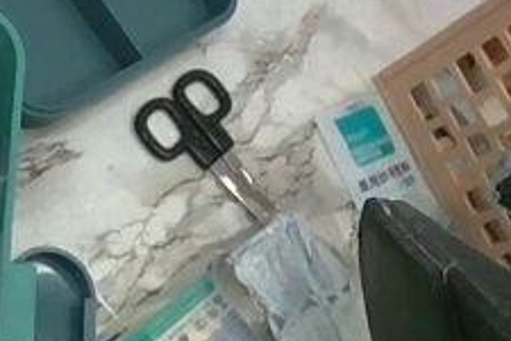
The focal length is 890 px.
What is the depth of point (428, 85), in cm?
52.5
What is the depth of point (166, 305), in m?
0.414
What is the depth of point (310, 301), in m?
0.455
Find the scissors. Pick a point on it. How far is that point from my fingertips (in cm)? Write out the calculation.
Where the fingertips would meet: at (140, 220), depth ≈ 14.9 cm
Scissors: at (203, 137), depth ≈ 48.1 cm
Forward = object depth - fingertip depth = 48.1 - 14.9 = 33.2 cm
Right of the fingertips ≈ 1.8 cm
Down from the fingertips ≈ -0.4 cm
Straight-line distance = √(forward² + right² + down²) = √(33.2² + 1.8² + (-0.4)²) = 33.3 cm
